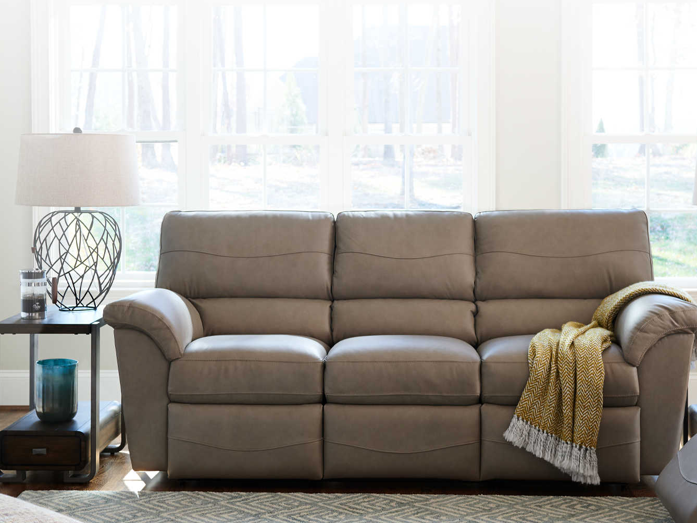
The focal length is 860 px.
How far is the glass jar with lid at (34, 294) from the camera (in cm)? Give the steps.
Endpoints: (35, 269), (34, 319)
Physical size ≈ 20.2 cm
Size in pixels = √((35 − 34)² + (319 − 269)²) = 50 px
Depth = focal length × physical size / size in pixels = 860 × 20.2 / 50 = 347.4 cm
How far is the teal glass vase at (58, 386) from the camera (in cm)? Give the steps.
Endpoints: (55, 358), (55, 422)
Physical size ≈ 24.8 cm
Size in pixels = 422 − 358 = 64 px
Depth = focal length × physical size / size in pixels = 860 × 24.8 / 64 = 333.2 cm
